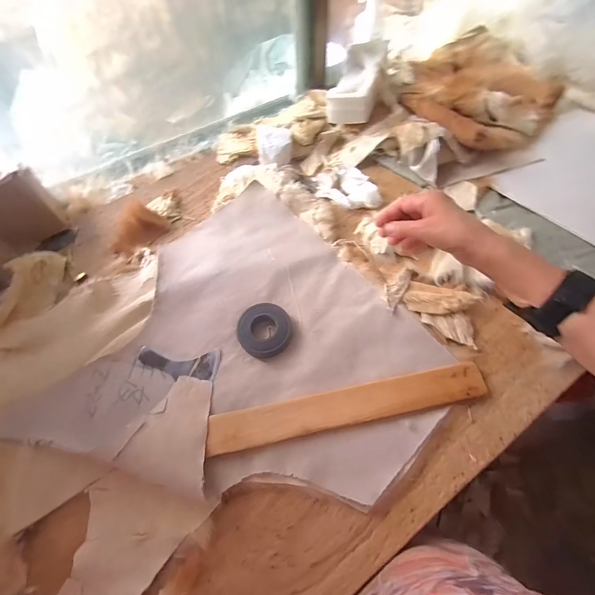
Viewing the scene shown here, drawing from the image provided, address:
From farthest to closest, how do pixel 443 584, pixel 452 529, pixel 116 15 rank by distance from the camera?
pixel 116 15 > pixel 452 529 > pixel 443 584

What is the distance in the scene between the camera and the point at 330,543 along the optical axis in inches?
15.27

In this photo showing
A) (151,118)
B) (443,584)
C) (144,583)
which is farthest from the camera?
(151,118)

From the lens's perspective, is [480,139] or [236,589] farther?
[480,139]

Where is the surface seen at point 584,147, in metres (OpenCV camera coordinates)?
(0.519, -0.272, 0.557)

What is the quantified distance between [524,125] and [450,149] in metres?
0.17

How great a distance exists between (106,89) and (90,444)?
1.72m

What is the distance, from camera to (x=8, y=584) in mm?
359

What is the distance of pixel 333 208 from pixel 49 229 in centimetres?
53.9

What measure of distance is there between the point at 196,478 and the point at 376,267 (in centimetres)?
43.4

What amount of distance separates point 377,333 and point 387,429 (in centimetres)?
13.9

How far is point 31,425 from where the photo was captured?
43.2cm

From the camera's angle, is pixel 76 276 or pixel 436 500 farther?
pixel 76 276

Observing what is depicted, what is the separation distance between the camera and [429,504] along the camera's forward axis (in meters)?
0.40

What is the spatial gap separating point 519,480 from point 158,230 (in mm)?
1455

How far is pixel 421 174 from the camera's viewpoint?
635mm

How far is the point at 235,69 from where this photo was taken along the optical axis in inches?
68.36

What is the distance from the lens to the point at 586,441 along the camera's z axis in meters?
1.07

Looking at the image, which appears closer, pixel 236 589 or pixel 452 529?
pixel 236 589

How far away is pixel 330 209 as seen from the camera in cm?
61.3

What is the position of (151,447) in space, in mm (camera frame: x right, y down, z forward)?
(-193, 198, 408)

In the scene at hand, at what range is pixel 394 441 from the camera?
1.402 ft

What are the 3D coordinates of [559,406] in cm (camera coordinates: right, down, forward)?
(96.4, 40.2, 113.1)
